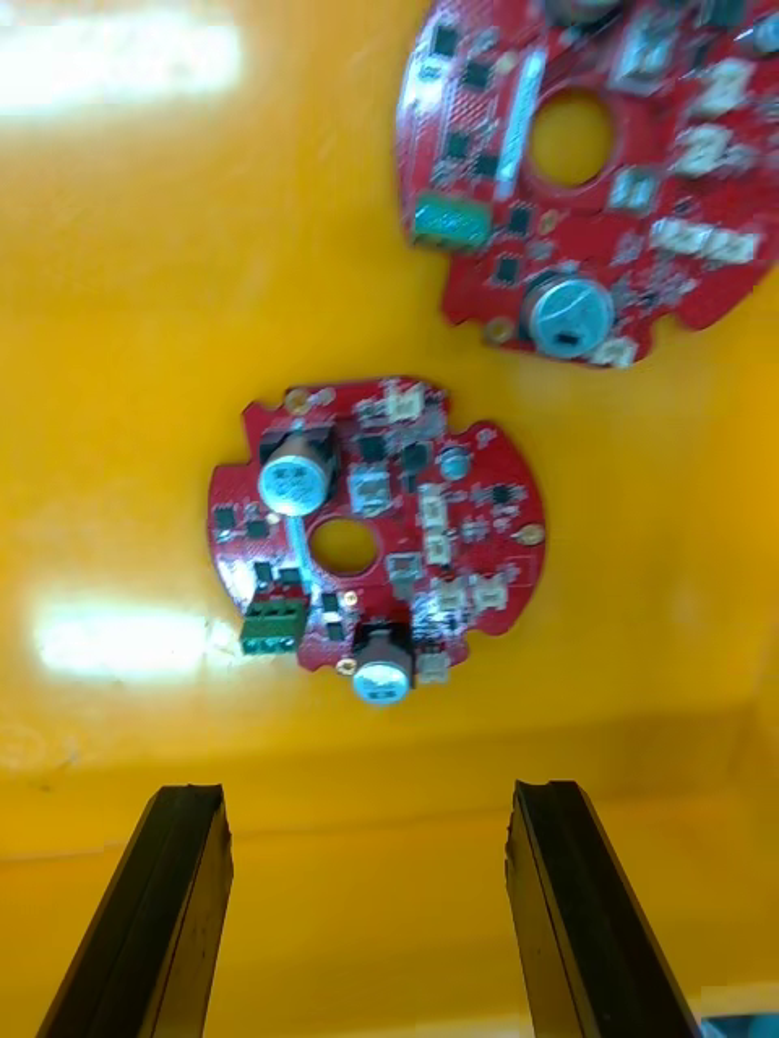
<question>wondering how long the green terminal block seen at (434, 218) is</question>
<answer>1.6 cm</answer>
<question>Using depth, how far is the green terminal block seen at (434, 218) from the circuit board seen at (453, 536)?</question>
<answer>8.0 cm</answer>
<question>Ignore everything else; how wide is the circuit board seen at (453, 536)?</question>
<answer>9.1 cm</answer>
